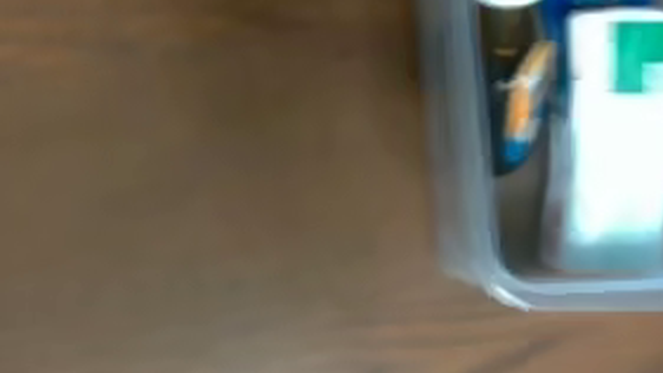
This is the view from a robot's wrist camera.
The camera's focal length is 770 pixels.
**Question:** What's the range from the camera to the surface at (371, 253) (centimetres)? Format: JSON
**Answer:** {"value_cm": 39.2}

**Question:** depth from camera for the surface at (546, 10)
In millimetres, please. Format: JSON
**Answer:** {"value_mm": 387}

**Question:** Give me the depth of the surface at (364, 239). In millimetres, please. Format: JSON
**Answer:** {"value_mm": 393}

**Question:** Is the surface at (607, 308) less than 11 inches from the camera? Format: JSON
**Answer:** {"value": false}

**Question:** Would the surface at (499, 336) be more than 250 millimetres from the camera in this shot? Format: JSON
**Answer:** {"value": true}

